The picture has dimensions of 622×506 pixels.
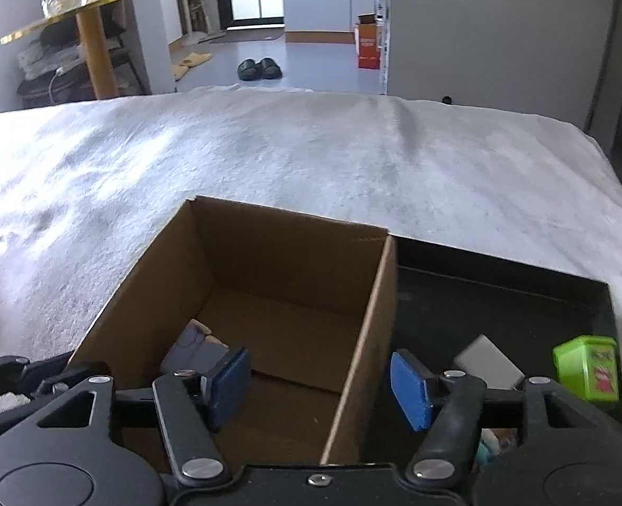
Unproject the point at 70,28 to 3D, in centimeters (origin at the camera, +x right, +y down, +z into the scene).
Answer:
(-106.1, -98.8, 127.2)

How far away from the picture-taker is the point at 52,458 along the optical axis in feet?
0.163

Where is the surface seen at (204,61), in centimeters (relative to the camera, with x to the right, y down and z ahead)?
(-71.3, -126.8, 231.8)

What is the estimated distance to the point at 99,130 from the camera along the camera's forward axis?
64.2 centimetres

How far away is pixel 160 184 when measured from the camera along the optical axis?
1.602 ft

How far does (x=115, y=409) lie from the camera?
0.243 feet

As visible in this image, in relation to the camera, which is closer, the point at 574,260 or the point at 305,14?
the point at 574,260

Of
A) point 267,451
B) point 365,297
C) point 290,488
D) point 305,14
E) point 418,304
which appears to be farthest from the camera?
point 305,14

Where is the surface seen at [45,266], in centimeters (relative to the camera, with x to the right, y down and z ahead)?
(-30.4, 1.5, 37.3)

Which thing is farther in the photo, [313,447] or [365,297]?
[365,297]

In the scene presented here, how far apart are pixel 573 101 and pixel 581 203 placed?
129.8 cm

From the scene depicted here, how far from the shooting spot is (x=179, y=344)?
24.9 cm

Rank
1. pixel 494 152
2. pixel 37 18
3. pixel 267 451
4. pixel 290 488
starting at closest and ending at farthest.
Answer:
pixel 290 488, pixel 267 451, pixel 494 152, pixel 37 18

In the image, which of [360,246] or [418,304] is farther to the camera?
[418,304]

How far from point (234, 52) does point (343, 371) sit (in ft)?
8.696

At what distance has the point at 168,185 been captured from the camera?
484 millimetres

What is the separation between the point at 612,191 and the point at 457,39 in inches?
44.84

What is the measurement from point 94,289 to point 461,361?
33.6 centimetres

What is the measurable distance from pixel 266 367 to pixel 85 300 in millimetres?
201

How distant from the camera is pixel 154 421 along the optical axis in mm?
83

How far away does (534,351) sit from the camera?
276 millimetres

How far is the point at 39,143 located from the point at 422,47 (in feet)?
4.404

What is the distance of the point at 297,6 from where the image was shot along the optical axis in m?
2.330
